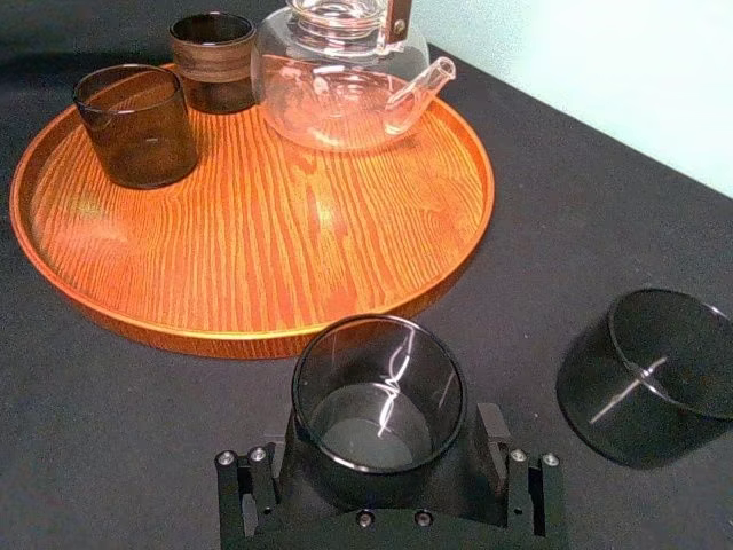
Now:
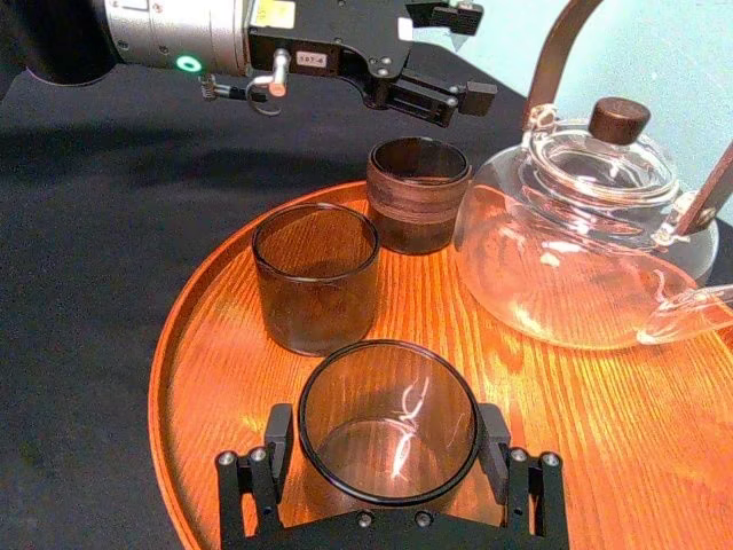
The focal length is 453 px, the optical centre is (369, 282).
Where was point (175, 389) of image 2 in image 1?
[40, 227]
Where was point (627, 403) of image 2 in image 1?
[387, 178]
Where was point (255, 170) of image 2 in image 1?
[69, 67]
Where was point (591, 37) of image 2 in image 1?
out of view
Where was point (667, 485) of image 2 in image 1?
[409, 214]
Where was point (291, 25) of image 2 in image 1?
out of view
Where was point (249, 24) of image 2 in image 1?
out of view
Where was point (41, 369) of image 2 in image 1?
out of view
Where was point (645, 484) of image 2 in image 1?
[395, 216]
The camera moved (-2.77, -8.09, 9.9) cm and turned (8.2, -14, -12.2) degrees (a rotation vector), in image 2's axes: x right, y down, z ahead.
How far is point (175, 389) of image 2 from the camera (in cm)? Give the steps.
In image 1: (40, 227)
Lens distortion: small
Without the rotation = (40, 227) rotated by (-8.2, 14, 12.2) degrees = (198, 247)
Shift in y = 247 - 389 = -142 px
Pixels from centre = 247 - 282 = -35 px
Depth = (focal length * move down - pixels from centre * move ahead) / shift = (453 * (-8.09) - (-35) * 9.9) / (-142) = (-3664.77 - (-346.5)) / (-142) = -3318.27 / (-142) = 23.4 cm
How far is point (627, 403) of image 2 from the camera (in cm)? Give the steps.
In image 1: (387, 178)
Lens distortion: small
Without the rotation = (387, 178) rotated by (-8.2, 14, 12.2) degrees = (515, 259)
Shift in y = 259 - 403 = -144 px
Pixels from centre = 259 - 282 = -23 px
Depth = (focal length * move down - pixels from centre * move ahead) / shift = (453 * (-8.09) - (-23) * 9.9) / (-144) = (-3664.77 - (-227.7)) / (-144) = -3437.07 / (-144) = 23.9 cm
